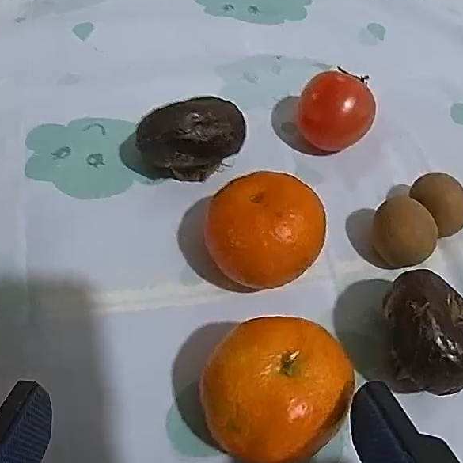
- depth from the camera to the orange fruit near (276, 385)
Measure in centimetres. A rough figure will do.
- 11 centimetres.
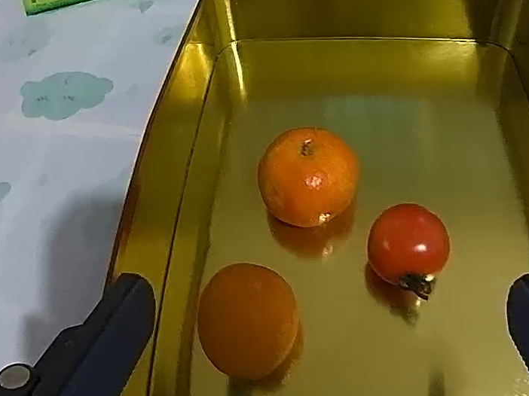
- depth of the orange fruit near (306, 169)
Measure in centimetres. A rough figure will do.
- 18 centimetres.
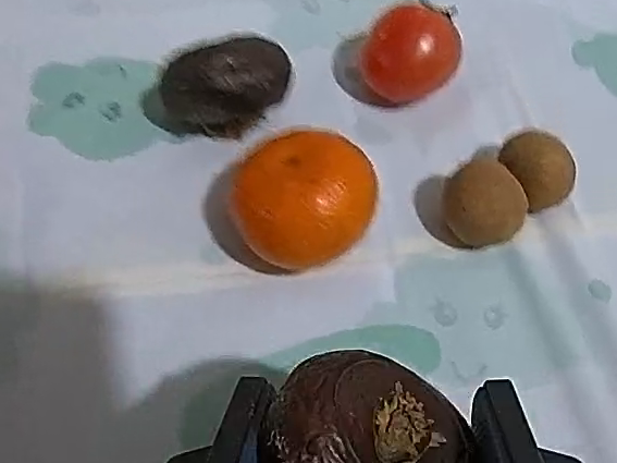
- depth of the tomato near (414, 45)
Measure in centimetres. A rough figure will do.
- 21 centimetres.
